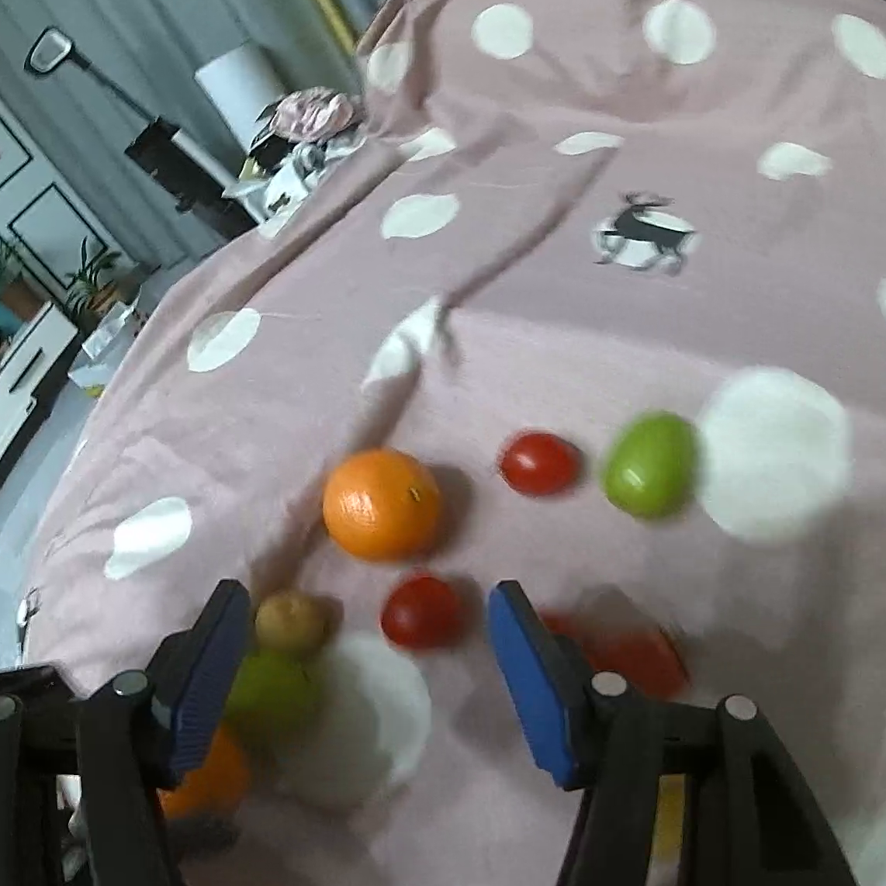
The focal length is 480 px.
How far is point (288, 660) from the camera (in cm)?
17.1
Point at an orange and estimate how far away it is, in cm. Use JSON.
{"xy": [382, 499], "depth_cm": 17.2}
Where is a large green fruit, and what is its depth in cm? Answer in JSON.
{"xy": [653, 461], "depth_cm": 14.5}
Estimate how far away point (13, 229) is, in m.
1.51
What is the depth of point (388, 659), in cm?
17.5
